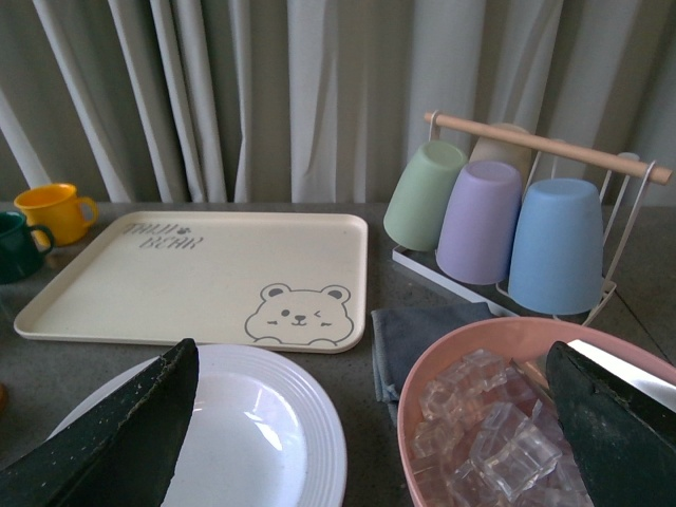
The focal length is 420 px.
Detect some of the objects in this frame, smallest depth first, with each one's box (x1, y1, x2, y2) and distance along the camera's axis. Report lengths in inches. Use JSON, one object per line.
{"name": "clear plastic ice cube", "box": [410, 418, 464, 457], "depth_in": 10.0}
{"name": "clear plastic ice cube", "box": [419, 381, 458, 419], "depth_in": 10.8}
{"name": "clear plastic ice cube", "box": [531, 400, 565, 445], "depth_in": 11.2}
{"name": "clear plastic ice cube", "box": [436, 361, 482, 394], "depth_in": 11.5}
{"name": "clear plastic ice cube", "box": [494, 367, 538, 415], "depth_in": 11.6}
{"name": "clear plastic ice cube", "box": [463, 349, 506, 391], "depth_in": 11.7}
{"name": "pink bowl", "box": [397, 317, 676, 507], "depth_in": 12.2}
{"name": "white plate", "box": [52, 344, 346, 507], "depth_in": 13.1}
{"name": "blue cup", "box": [508, 179, 603, 315], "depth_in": 13.8}
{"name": "purple cup", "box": [436, 161, 522, 285], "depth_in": 15.3}
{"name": "dark gray cloth", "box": [371, 303, 493, 421], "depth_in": 16.2}
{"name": "green cup", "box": [383, 140, 467, 251], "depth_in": 17.7}
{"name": "beige cup", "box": [469, 124, 531, 190], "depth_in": 17.8}
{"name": "cup drying rack", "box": [392, 111, 672, 325], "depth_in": 17.9}
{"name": "cream bear tray", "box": [15, 211, 368, 353], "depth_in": 20.1}
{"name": "dark green mug", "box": [0, 211, 55, 284], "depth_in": 20.5}
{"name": "yellow mug", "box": [14, 183, 98, 246], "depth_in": 22.3}

